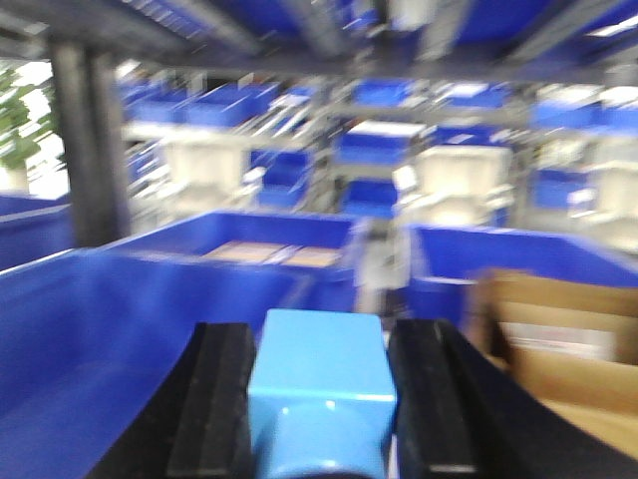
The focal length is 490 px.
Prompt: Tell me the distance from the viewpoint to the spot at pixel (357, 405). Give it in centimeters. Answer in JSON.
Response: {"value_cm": 9.0}

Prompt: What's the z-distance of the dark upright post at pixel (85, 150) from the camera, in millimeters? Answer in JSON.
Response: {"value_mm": 797}

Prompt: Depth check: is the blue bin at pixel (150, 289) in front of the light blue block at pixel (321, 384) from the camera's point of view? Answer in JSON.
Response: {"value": false}

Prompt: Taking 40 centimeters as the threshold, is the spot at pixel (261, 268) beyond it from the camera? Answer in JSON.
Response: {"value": true}

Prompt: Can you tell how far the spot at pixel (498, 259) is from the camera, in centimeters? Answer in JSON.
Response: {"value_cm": 96.4}

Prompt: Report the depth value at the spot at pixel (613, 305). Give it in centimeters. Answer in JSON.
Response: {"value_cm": 55.3}

